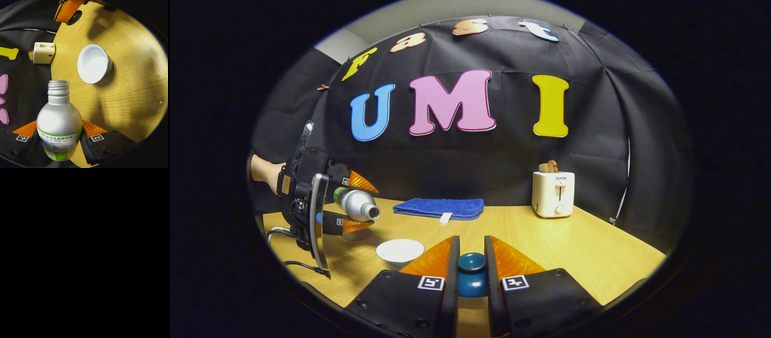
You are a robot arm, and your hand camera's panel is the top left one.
Compared with pixel (23,136), pixel (85,34) is farther from the lens by 13.2 cm.
Pixel (37,127) is at a depth of 6.8 cm.
Of pixel (75,124) and pixel (80,45), the one in front from the camera's view is pixel (75,124).
The vector from pixel (91,136) to pixel (23,136) has a length of 8.5 cm.
